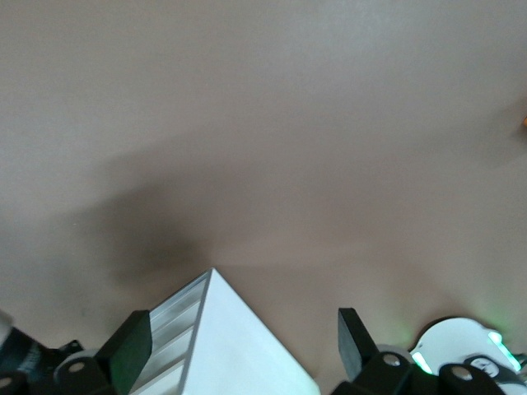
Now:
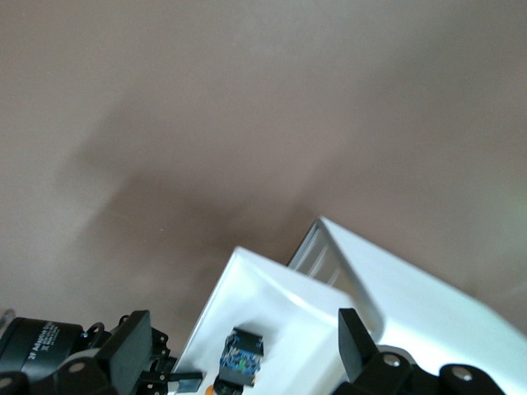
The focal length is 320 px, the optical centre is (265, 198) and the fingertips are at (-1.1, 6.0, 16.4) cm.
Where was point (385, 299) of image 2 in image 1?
[200, 372]
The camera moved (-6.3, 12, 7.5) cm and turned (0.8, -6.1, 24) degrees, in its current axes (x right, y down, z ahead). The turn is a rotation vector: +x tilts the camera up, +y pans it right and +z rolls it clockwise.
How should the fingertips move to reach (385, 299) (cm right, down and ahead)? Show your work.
In image 1: (200, 372)
Lens distortion: small
Corrected for the turn = (200, 372) rotated by (-0.8, 6.1, -24) degrees = (311, 382)
Shift in y = 382 − 299 = 83 px
Pixels from centre = 382 − 198 = 184 px
Depth = (focal length × move down − pixels from centre × move ahead) ÷ shift = (320 × 12 − 184 × 7.5) ÷ 83 = (3840 − 1380) ÷ 83 = 2460 ÷ 83 = 29.6 cm
Right of the camera = (x − centre x) × depth ÷ focal length = (385 − 265) × 29.6 ÷ 320 = 11.1 cm
Down from the camera = (y − centre y) × depth ÷ focal length = (299 − 198) × 29.6 ÷ 320 = 9.3 cm
Offset = (right, down, depth) − fingertips = (11.1, 9.3, 29.6) − (-1.1, 6.0, 16.4) = (12.2, 3.3, 13.2) cm
If I closed now, would that point be between the fingertips? no
